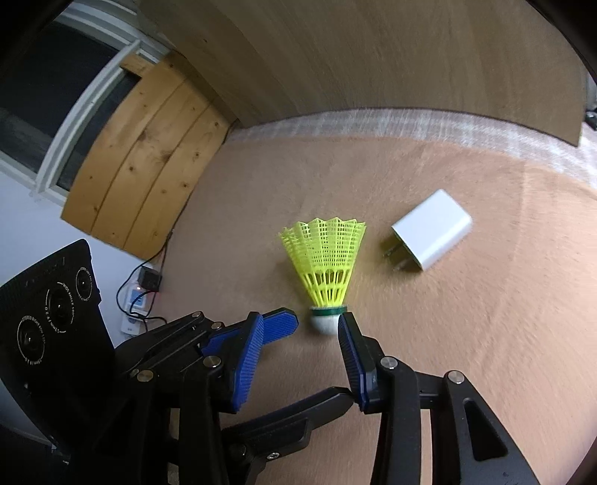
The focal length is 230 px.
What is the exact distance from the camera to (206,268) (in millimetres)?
313

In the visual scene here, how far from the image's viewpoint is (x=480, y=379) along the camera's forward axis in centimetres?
9.4

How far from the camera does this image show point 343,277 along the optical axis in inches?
6.06

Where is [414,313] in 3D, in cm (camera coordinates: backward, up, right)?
(-13.8, -3.6, 7.7)

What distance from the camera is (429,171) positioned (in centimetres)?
16.2

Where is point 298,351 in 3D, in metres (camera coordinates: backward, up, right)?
(-0.181, -0.077, -0.001)

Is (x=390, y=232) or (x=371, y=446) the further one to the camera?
(x=390, y=232)

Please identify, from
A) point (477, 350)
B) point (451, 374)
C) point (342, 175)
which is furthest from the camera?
point (342, 175)

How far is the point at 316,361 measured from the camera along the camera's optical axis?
16.8cm

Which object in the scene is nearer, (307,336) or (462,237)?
(462,237)

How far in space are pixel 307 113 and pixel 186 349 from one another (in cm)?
34.2

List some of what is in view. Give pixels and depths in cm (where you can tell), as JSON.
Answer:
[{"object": "wooden board", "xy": [336, 56]}, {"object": "tan table", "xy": [466, 336], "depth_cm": 11.1}, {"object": "yellow plastic shuttlecock", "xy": [325, 266], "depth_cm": 15.0}, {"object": "white plug charger", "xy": [431, 230], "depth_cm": 12.8}]

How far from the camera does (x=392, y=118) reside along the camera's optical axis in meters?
0.20

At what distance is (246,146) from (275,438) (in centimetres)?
43.0

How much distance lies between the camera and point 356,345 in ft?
0.29

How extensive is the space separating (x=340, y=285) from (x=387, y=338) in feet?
0.16

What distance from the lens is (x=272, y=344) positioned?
19.9 cm

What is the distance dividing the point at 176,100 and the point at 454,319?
23.49 inches
